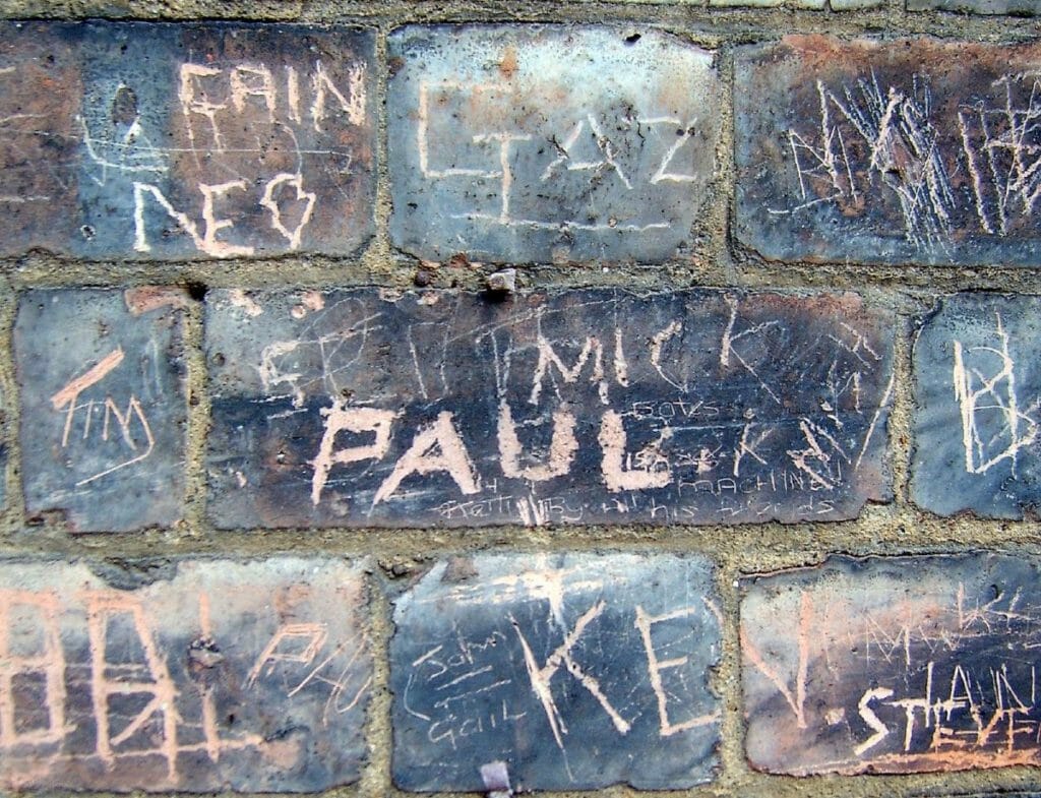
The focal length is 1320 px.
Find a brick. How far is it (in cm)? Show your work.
Pixel: (545, 408)
Edges: (211, 408), (888, 408)
Apparent size = 888 − 211 = 677 px
True size ≈ 22.3 cm
Depth = focal length × true size ÷ apparent size = 1320 × 22.3 ÷ 677 = 43.5 cm
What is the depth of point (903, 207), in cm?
44.1
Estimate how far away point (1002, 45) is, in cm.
44.0
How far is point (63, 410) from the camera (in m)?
0.427
